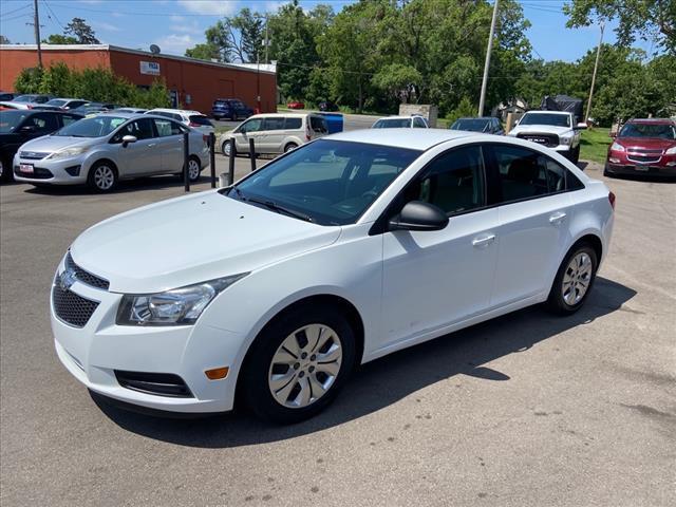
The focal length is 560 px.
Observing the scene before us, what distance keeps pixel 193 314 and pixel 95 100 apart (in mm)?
33121

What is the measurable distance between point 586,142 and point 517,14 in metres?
41.2

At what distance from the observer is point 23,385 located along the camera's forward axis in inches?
148

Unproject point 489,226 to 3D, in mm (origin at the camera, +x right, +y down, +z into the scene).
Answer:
(1085, -193, 3996)

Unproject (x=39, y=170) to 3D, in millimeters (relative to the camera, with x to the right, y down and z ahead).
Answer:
(-5798, -1611, 10844)

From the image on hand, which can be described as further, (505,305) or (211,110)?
(211,110)

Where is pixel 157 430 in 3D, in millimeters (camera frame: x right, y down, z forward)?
(-1041, 1023, 3227)

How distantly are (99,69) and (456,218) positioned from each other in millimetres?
34733

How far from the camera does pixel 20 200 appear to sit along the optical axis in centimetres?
1061

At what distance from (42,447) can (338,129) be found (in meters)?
22.8

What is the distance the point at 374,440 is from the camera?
10.3 feet

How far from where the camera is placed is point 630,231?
29.7 ft

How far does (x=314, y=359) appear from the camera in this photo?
10.6 feet

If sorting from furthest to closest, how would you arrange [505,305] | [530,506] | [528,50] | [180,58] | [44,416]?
1. [528,50]
2. [180,58]
3. [505,305]
4. [44,416]
5. [530,506]

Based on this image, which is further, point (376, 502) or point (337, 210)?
point (337, 210)

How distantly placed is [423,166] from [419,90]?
217 feet

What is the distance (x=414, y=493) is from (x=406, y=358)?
1.53m

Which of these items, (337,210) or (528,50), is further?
(528,50)

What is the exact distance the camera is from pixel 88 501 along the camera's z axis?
2.64 metres

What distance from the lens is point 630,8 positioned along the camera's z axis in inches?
915

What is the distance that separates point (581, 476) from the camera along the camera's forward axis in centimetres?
286

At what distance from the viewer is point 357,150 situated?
4.20 m

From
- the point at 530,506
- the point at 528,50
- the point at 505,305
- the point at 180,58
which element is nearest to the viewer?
the point at 530,506
